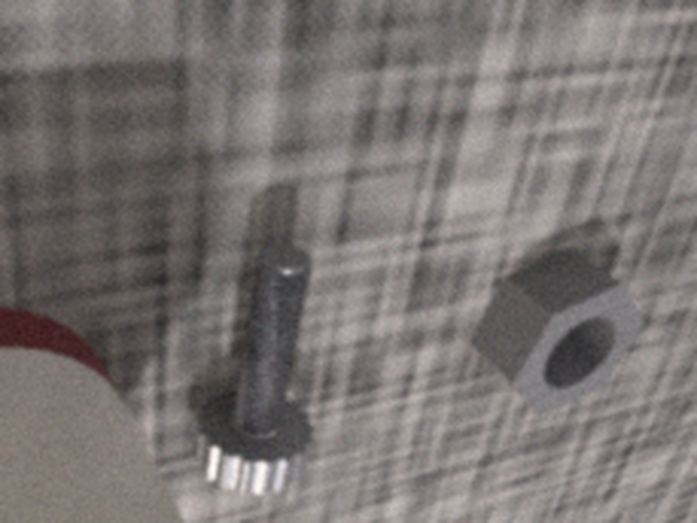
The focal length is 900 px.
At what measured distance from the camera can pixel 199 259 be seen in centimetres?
19.7

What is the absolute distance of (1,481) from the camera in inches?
5.34

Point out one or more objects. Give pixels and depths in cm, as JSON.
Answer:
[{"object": "nut", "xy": [543, 317], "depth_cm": 24.0}, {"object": "bolt", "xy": [257, 427], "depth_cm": 20.6}]

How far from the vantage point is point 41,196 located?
170 millimetres

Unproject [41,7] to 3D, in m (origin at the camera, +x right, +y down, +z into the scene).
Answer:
(-0.052, -0.043, 0.154)

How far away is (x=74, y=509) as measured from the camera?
0.134 metres

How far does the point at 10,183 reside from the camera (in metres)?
0.166

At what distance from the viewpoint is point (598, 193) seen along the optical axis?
0.254 m

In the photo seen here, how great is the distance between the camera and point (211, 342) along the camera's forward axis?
0.211 m

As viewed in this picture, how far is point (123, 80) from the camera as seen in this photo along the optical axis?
0.168m
